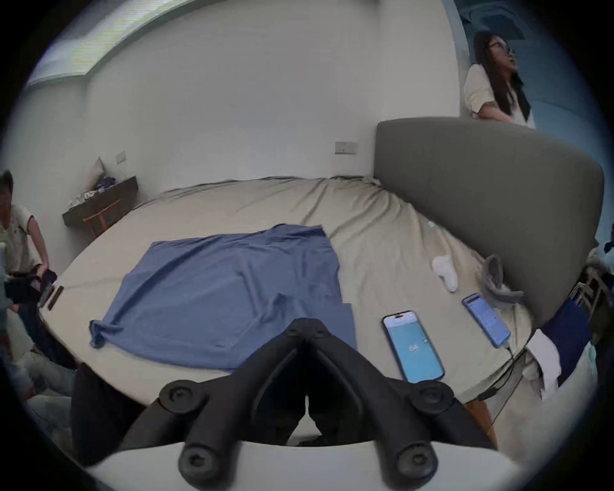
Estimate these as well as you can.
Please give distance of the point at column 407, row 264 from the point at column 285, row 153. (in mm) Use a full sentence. The direct distance between the point at column 407, row 264 and the point at column 285, row 153 works out to 1219 mm.
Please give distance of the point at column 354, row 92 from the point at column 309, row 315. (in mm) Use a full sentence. The direct distance between the point at column 354, row 92 and the point at column 309, row 315 works out to 1532 mm.
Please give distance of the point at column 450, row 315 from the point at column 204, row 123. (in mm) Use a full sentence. The direct distance between the point at column 450, row 315 and the point at column 204, row 123 works out to 1776 mm.
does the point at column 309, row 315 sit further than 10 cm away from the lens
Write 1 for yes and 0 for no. 1
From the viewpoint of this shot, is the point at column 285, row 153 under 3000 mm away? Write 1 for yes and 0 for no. 1
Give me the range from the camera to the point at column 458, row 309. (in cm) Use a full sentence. Seen from the camera, the point at column 458, row 309 lies at a depth of 32.0 cm.
